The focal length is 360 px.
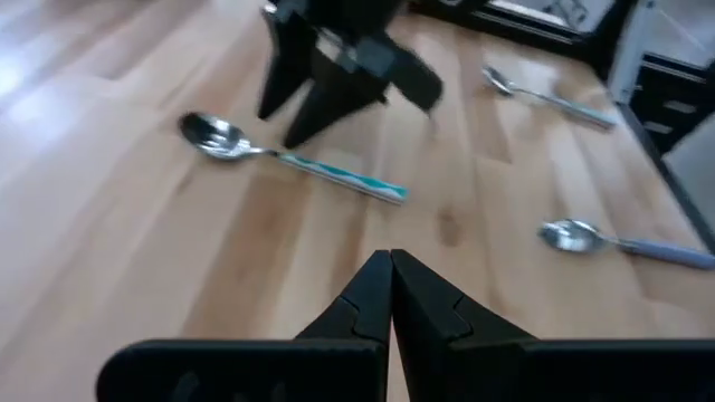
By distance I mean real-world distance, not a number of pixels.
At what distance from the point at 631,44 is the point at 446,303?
60.4 centimetres

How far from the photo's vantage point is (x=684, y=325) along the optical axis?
0.264 metres

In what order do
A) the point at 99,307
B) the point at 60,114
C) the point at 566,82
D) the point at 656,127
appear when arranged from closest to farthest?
the point at 99,307
the point at 60,114
the point at 566,82
the point at 656,127

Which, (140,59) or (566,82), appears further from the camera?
(566,82)

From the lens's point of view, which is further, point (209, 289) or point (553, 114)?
point (553, 114)

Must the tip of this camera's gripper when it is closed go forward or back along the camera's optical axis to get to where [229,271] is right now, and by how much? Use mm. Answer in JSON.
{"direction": "forward", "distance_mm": 104}

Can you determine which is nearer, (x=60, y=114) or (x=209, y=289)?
(x=209, y=289)

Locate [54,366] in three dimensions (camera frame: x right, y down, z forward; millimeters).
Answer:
(-141, 75, 165)

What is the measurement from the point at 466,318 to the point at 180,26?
1.399 ft

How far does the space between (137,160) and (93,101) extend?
0.252ft

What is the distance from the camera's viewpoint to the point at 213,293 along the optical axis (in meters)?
0.204

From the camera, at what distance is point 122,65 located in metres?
0.314

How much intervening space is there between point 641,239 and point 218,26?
0.469 meters

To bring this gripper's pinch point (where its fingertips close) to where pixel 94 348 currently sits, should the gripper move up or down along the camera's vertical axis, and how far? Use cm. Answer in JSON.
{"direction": "down", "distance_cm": 5.1}

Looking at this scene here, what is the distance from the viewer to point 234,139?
27.2cm

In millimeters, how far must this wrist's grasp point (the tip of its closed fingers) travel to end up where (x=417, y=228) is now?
162

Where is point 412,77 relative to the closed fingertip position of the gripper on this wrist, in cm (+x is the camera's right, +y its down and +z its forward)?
(1.9, -9.0, 9.2)

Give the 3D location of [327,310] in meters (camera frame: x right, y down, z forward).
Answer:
(-0.006, 0.020, 0.067)

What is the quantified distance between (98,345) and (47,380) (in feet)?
0.070

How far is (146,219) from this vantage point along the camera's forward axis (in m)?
0.224

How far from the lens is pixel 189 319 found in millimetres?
191

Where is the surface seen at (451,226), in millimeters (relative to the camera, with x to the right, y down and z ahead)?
(71, 17, 278)

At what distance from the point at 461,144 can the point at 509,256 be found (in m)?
0.126

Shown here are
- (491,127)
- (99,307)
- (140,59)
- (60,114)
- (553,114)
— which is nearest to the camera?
(99,307)

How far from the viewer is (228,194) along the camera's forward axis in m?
0.250

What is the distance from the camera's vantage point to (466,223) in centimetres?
28.3

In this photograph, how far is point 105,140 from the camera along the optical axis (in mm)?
257
